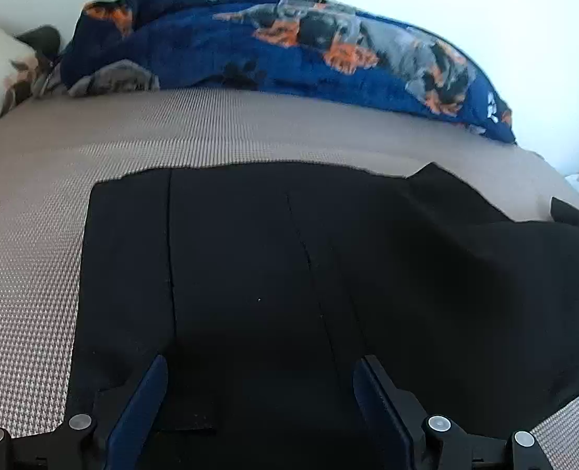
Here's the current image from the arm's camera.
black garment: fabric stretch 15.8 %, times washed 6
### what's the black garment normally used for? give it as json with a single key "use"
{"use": "being worn as clothing"}

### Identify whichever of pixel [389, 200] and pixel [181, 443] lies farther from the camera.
That's pixel [389, 200].

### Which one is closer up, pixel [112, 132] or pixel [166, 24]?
Pixel [112, 132], it seems.

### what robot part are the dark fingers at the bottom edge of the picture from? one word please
gripper

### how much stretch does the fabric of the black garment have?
the black garment's fabric stretch is 15.8 %.

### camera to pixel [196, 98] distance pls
It's 0.411 meters away.

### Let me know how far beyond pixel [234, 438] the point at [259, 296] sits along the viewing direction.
Estimated 0.051 meters.

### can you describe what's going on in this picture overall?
a black piece of clothing is spread out on a beige textured surface, with a few creases and folds in it. behind it there's some blue fabric with an orange and pale floral pattern. dark gripper fingers reach in from the bottom edge.

